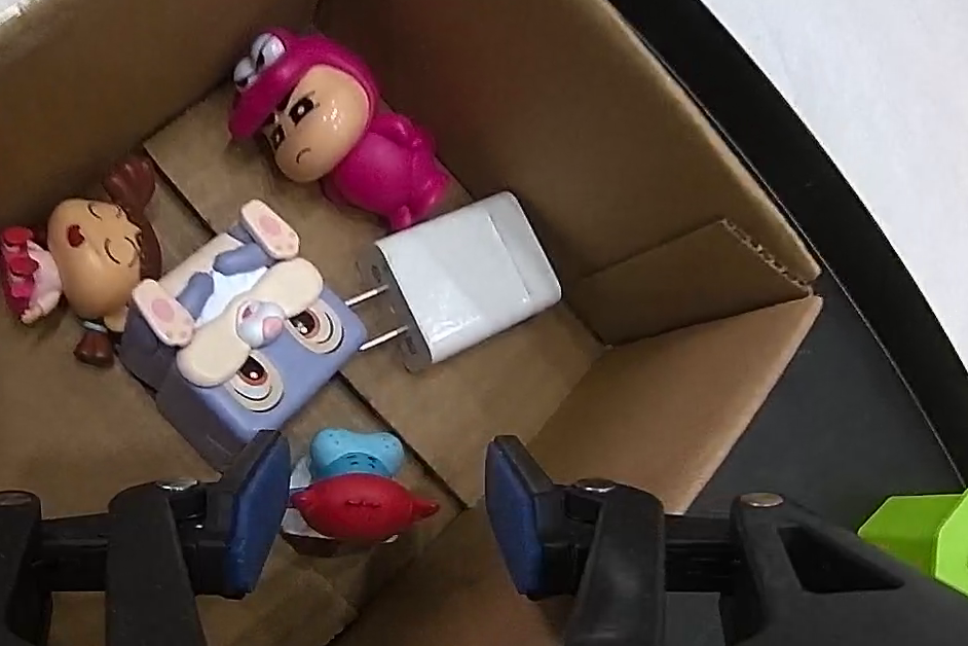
1. If you rotated this photo by 180 degrees, would the pink figurine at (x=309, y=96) be the higher of the two, compared with the green cube at (x=948, y=537)?
No
2. If someone viewed this photo upside down, would the white charger plug look lower than the pink figurine to them?
No
3. If this photo were flipped top to bottom, would the white charger plug appear to the left or right of the green cube at (x=948, y=537)?
Left
4. To stop the green cube at (x=948, y=537) from being pushed sideways into the pink figurine, which side of the green cube at (x=948, y=537) should a stopper go on, left or right, as the camera sees it?
Left
5. Taking x as the pixel column, increasing rightward, which object would argmin over x return: the white charger plug or the pink figurine?
The pink figurine
